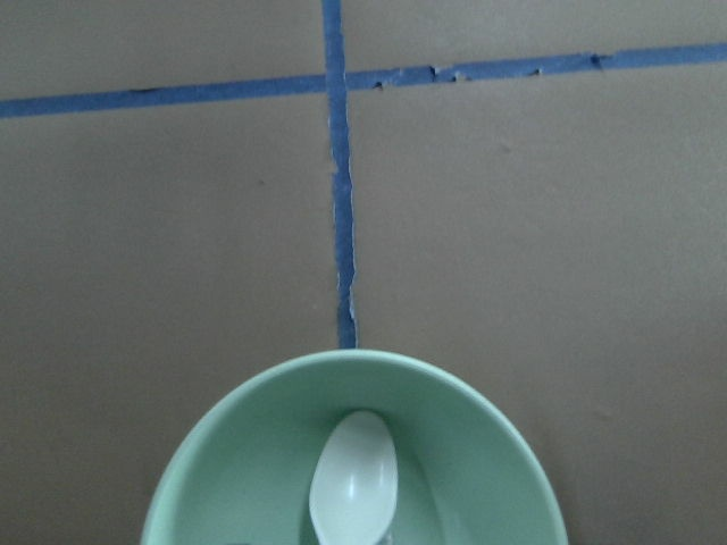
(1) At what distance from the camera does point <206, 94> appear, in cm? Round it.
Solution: around 26 cm
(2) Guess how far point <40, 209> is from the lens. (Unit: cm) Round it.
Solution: around 25 cm
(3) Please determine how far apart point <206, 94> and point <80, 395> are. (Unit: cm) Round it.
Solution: around 15 cm
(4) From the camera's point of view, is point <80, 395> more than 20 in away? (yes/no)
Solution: no
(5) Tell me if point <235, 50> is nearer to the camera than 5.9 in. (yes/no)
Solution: no
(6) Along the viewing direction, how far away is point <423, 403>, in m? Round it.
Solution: around 0.19 m
